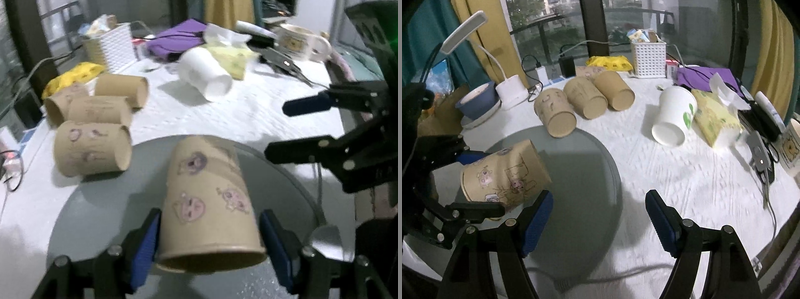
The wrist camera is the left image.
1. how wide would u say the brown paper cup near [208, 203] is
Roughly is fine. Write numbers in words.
Five centimetres.
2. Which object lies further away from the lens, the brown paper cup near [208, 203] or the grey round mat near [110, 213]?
The grey round mat.
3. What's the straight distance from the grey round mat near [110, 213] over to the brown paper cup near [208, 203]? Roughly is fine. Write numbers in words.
Fifteen centimetres.
